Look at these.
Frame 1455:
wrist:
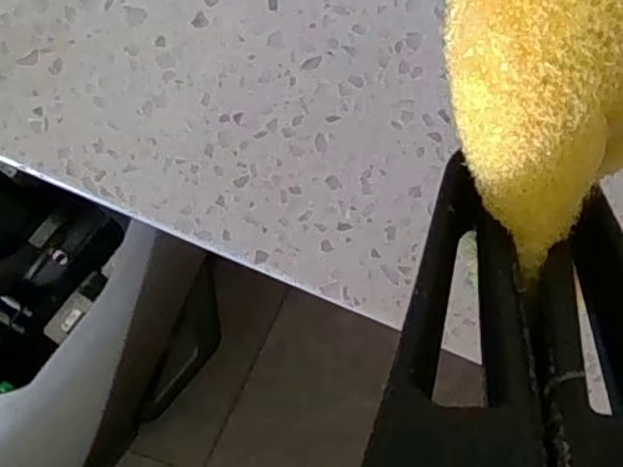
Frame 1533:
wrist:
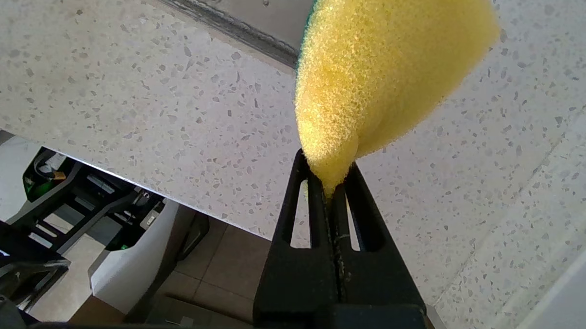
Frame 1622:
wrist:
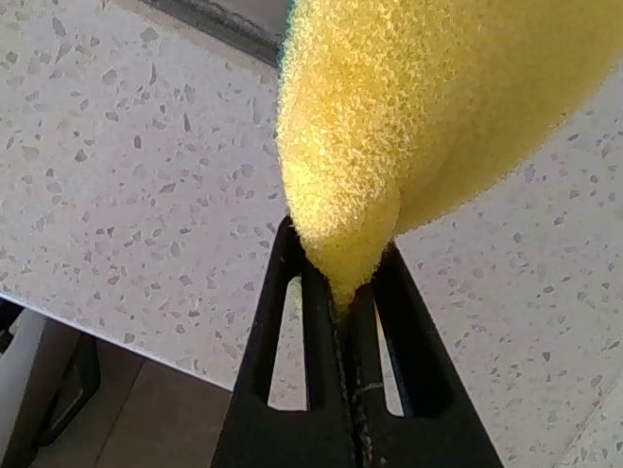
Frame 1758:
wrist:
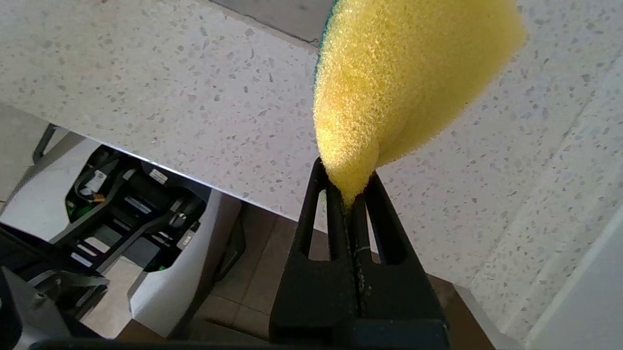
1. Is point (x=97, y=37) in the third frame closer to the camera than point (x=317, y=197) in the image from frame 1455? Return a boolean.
true
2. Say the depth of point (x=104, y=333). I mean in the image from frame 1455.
97.0 cm
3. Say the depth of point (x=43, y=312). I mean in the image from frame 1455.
103.9 cm
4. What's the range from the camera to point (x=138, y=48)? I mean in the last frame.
19.0 cm
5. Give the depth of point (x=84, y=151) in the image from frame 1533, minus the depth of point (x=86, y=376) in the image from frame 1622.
-80.7 cm
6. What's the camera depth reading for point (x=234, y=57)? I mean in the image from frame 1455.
20.2 cm
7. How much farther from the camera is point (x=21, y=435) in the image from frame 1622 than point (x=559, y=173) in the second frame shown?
72.5 cm
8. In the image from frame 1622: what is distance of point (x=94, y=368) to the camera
100.8 cm
